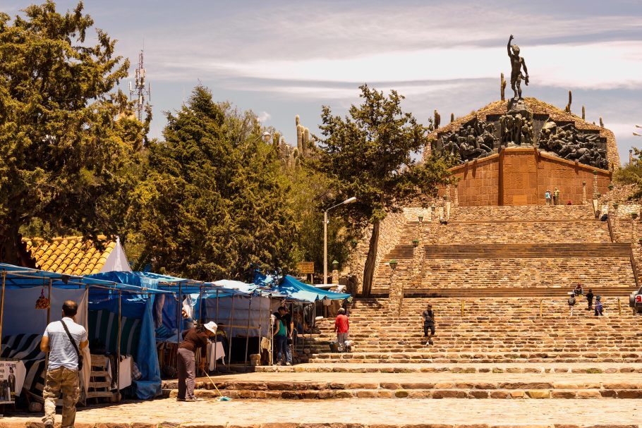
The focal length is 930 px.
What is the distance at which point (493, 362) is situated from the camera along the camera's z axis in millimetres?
25312

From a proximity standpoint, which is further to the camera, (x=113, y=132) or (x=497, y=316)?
(x=497, y=316)

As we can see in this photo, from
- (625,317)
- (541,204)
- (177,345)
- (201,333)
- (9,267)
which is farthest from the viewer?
(541,204)

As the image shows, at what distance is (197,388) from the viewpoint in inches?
666

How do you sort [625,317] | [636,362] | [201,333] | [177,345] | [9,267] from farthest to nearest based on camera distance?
[625,317] → [636,362] → [177,345] → [201,333] → [9,267]

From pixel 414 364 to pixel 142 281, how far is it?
9.27 meters

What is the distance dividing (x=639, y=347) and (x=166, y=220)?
50.6 feet

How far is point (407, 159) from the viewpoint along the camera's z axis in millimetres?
38688

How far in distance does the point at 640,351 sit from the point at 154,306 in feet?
48.0

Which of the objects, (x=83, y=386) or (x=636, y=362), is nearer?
(x=83, y=386)

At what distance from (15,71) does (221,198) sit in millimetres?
12628

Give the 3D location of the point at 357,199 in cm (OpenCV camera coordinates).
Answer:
(149, -58, 3788)

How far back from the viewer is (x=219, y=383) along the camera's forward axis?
55.5ft

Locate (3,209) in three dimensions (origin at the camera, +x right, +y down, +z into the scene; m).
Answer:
(-6.24, -0.10, 18.22)

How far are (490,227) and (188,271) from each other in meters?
25.5

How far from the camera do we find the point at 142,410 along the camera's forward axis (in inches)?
552

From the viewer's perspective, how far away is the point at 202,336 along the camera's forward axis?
16047 millimetres

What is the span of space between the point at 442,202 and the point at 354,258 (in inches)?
635

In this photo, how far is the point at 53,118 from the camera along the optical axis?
19.2 m

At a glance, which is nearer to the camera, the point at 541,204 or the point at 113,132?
the point at 113,132

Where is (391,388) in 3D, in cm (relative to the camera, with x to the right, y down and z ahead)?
(129, 317, 1684)

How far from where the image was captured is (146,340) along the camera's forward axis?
16.4 m

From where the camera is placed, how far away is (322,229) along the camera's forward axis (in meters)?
50.6
